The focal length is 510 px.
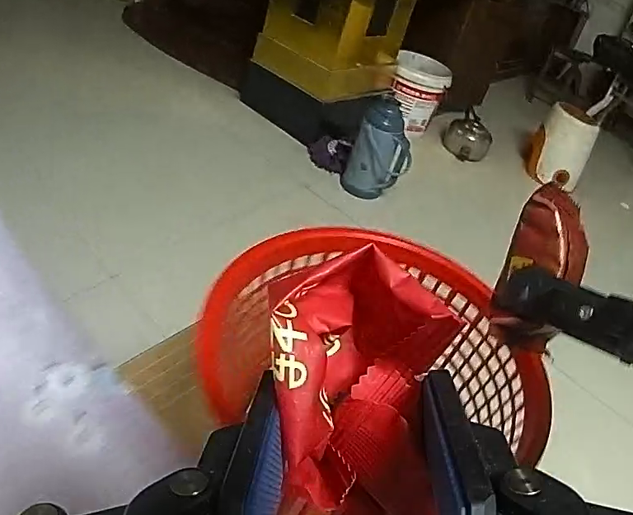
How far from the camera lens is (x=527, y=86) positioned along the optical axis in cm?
360.0

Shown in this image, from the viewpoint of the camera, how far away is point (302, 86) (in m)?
1.980

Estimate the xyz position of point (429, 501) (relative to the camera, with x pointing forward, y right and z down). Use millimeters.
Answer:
(109, 26, 58)

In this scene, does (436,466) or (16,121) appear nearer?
(436,466)

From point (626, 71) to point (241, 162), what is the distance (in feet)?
8.212

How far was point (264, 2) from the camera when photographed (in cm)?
248.0

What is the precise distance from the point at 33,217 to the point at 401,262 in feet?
4.670

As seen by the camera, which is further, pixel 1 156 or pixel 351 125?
pixel 351 125

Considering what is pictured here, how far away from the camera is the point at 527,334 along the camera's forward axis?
0.192m

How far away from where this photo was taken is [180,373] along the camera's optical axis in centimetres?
42.1

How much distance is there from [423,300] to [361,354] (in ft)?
0.064

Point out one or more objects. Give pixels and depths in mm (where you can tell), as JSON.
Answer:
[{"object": "grey flask", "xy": [377, 151], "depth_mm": 1737}, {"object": "snack packet", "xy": [550, 233], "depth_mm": 191}, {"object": "red mesh basket", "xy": [493, 357]}, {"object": "tiled floor", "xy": [130, 151], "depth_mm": 1778}]

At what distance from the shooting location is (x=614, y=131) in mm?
3547

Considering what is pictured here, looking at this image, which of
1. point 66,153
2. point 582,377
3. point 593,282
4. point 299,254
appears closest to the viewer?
point 299,254

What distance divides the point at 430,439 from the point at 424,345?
2.2 cm

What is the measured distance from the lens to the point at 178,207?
1.602 metres

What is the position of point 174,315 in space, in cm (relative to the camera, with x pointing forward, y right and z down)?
(128.6, -37.2, 15.1)

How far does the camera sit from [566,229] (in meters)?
0.188
